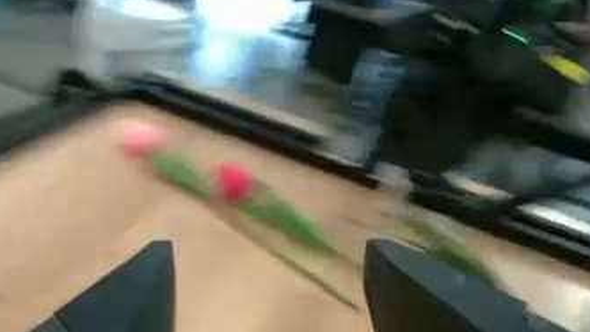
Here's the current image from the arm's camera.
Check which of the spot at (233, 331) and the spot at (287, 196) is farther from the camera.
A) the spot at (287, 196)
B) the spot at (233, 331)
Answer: A)
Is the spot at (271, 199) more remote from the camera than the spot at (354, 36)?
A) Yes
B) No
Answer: B)
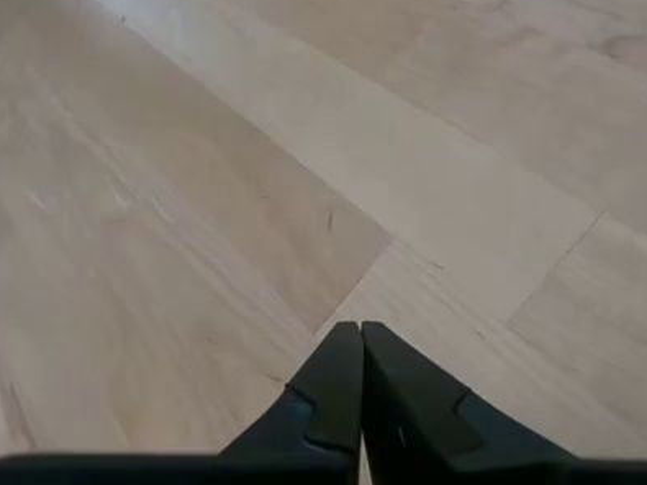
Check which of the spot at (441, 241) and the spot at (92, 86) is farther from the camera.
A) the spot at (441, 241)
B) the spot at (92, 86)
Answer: B)
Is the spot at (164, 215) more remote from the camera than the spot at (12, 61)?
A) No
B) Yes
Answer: A)
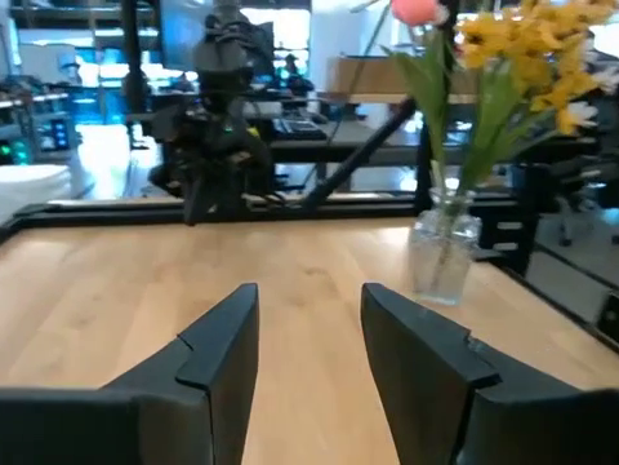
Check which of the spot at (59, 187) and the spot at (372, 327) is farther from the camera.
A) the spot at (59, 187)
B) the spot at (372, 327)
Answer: A)
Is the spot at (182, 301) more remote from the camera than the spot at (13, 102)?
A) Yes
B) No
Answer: B)
